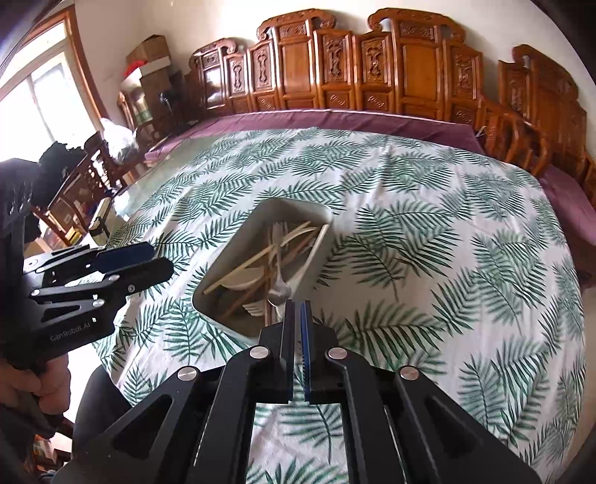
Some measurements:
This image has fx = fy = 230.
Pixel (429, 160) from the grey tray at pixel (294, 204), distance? 36.9 cm.
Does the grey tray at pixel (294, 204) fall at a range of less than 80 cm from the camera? Yes.
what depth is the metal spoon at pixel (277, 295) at 27.3 cm.
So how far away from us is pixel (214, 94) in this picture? 138.1 cm.
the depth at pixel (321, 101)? 111.9 cm.
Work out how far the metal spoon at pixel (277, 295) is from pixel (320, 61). 132.2 cm.
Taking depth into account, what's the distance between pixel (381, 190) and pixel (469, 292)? 24.6 cm.
